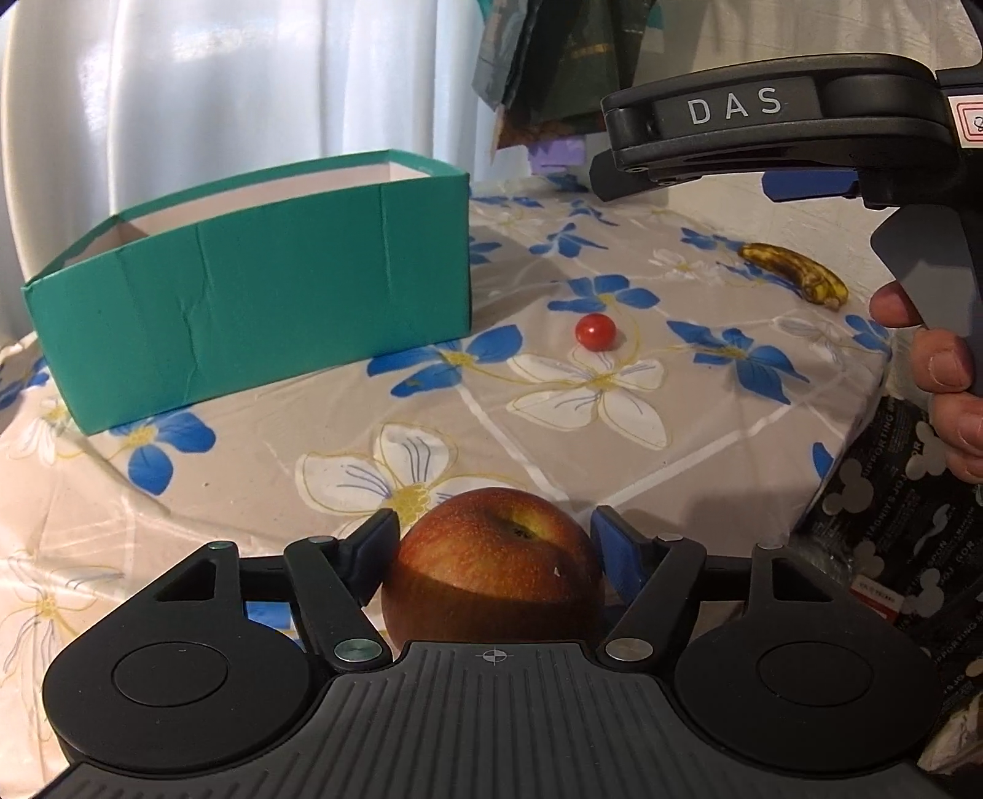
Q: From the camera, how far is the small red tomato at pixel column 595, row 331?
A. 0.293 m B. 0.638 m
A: A
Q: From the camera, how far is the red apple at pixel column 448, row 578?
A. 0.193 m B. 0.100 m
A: B
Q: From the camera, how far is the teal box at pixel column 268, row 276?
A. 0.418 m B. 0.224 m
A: B
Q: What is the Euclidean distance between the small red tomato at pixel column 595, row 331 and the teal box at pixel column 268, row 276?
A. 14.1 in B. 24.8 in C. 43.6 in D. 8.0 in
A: D
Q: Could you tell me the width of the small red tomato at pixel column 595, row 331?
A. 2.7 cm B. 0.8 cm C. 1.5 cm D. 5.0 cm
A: A
